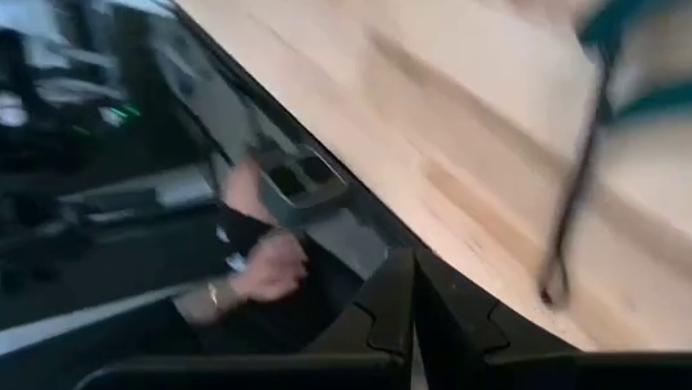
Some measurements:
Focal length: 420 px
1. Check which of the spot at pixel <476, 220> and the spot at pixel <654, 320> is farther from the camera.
the spot at pixel <476, 220>
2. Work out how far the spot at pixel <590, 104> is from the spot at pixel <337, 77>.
6.6 in
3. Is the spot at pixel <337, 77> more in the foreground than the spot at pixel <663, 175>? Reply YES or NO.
NO
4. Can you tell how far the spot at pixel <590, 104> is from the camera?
6.3 in
